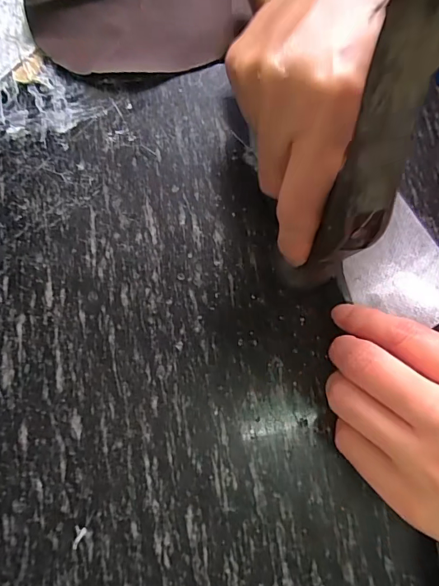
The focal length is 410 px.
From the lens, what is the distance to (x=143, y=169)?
0.798 ft

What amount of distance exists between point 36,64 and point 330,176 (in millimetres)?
224

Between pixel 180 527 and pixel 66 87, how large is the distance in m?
0.262

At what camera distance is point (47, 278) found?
232mm

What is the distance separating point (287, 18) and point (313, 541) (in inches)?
9.05

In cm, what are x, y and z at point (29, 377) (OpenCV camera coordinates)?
(-10.1, 4.4, 22.1)

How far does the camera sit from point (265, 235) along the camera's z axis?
0.230 meters

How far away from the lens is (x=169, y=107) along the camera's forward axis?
0.251 metres

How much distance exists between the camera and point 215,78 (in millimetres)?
253

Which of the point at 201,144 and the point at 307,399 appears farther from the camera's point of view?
the point at 201,144

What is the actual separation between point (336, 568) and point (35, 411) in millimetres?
166

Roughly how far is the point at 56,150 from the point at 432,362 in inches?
9.20

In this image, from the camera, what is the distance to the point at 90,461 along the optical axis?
211 mm

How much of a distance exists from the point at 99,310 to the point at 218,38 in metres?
0.188

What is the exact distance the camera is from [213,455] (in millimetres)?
210

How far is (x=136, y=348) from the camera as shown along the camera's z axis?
22.2cm

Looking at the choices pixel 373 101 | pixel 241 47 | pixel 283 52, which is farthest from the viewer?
pixel 241 47

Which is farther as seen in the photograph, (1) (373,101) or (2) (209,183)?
(2) (209,183)

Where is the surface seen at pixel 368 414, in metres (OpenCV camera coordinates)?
(0.057, 0.046, 0.159)

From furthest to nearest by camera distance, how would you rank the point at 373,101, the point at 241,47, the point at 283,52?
1. the point at 241,47
2. the point at 283,52
3. the point at 373,101

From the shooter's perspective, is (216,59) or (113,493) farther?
(216,59)

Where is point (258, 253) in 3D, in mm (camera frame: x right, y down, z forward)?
(22, -23, 229)

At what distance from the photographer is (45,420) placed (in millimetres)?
216
